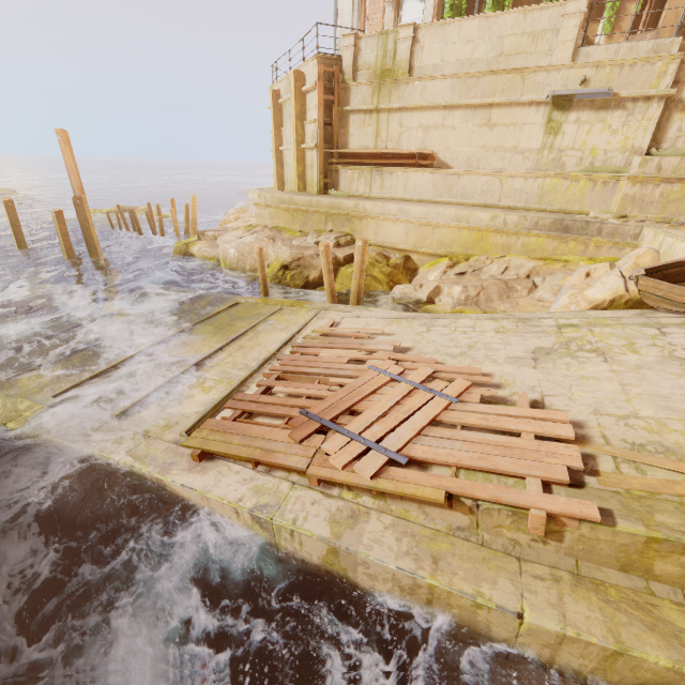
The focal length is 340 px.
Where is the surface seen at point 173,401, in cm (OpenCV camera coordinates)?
(-322, 114, 655)

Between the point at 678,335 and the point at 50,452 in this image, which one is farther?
the point at 678,335

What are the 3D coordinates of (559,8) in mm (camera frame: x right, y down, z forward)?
(6387, -9857, 10094)

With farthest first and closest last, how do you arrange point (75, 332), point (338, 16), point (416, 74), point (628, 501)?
1. point (338, 16)
2. point (416, 74)
3. point (75, 332)
4. point (628, 501)

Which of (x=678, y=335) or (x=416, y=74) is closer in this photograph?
(x=678, y=335)

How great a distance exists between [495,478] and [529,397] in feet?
6.61

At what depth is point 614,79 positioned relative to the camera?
32.8ft

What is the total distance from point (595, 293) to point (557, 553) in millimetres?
6912

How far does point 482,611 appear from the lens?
334 centimetres

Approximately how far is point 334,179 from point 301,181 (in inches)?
85.2

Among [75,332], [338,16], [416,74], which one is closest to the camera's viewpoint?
[75,332]

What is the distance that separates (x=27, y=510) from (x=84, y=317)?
697cm

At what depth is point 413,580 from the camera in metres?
3.55

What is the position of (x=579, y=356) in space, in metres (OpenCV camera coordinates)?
(4.32, 0.26, 6.24)

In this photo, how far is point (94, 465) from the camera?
5.46 meters

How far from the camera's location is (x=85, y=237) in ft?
48.4

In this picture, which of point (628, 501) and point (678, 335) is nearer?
point (628, 501)

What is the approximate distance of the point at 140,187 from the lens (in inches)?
2512

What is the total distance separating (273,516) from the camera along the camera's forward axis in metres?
4.16

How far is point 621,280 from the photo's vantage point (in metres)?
8.09

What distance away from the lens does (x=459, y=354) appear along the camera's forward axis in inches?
274

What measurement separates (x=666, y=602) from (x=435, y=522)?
2171 mm

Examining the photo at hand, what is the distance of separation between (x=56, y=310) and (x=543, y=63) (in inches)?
684
